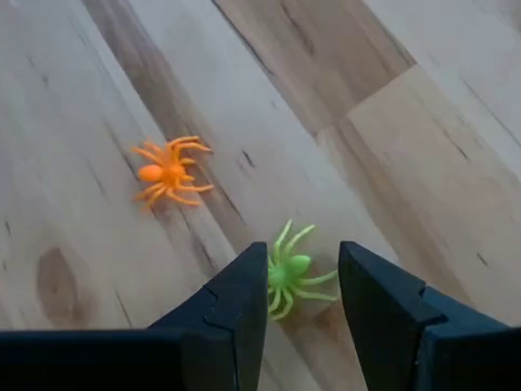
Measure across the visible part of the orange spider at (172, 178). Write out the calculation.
True size ~ 2.1 cm
Edge pixels: (170, 142), (174, 199)
Size in pixels = sqrt((174 - 170)**2 + (199 - 142)**2) = 57 px
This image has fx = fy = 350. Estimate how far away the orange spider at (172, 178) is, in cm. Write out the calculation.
Depth = focal length * true size / size in pixels = 350 * 2.1 / 57 = 12.9 cm
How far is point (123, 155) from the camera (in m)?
0.134
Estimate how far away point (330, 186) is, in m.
0.119
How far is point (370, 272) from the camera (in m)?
0.082
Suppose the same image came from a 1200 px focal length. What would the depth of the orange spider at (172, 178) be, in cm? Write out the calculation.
Depth = focal length * true size / size in pixels = 1200 * 2.1 / 57 = 44.2 cm
